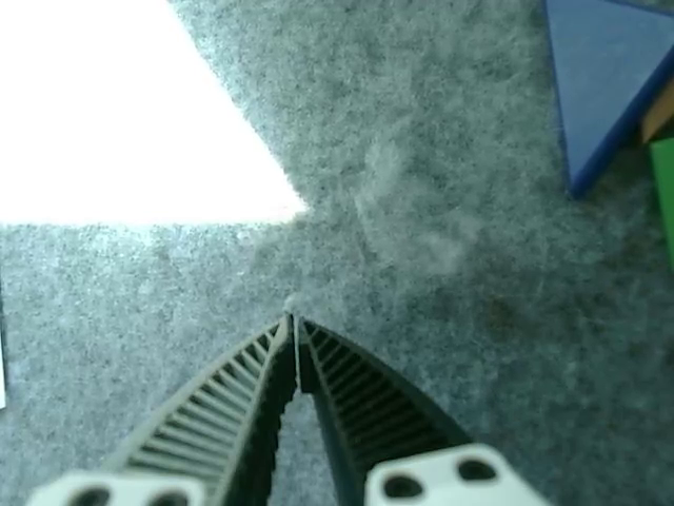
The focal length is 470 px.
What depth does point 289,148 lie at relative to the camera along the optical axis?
16.3 centimetres

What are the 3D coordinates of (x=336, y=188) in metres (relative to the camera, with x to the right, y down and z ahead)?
(0.000, -0.022, 0.155)

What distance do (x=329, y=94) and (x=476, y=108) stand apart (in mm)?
49

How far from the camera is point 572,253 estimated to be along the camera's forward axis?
129 mm

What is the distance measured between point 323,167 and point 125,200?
8.0cm

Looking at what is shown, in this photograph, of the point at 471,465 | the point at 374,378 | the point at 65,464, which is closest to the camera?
the point at 471,465

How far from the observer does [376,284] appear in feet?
0.476

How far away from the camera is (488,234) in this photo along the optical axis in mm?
137

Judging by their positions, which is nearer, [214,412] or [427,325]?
[214,412]

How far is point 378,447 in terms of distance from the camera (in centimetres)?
8.0

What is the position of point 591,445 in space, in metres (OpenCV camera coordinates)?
(0.064, 0.048, 0.120)

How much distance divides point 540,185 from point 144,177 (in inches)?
5.44

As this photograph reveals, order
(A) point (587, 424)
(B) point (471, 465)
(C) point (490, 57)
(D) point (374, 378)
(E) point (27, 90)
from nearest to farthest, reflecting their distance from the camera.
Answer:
1. (B) point (471, 465)
2. (D) point (374, 378)
3. (A) point (587, 424)
4. (C) point (490, 57)
5. (E) point (27, 90)

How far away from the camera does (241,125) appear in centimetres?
17.1

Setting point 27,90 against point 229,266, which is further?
point 27,90

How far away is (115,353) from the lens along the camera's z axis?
0.561 feet

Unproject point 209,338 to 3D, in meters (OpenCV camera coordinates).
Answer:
(-0.043, 0.028, 0.160)

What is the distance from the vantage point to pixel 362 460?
78 mm

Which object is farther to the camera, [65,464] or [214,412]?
[65,464]

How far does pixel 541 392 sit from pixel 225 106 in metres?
0.139

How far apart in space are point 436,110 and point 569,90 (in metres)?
0.037

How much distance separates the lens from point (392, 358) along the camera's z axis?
0.140 metres

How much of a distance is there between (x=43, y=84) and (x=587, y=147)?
21.3cm
